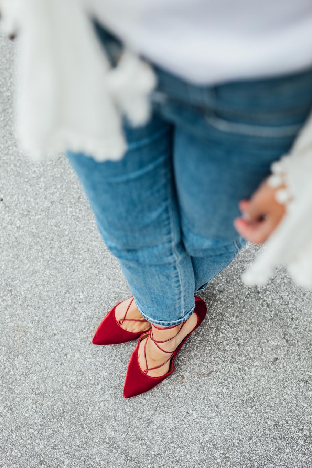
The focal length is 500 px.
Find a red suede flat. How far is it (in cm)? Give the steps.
Position in the image: (139, 375)
Endpoints: (123, 396), (205, 303)
Span in pixels = sqrt((205 - 123)^2 + (396 - 303)^2) = 124 px
True span ≈ 23.5 cm
Distance from the camera = focal length * true span / span in pixels = 500 * 23.5 / 124 = 94.8 cm
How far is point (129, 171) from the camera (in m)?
0.549
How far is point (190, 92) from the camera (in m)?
0.467
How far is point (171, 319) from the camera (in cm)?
82.4
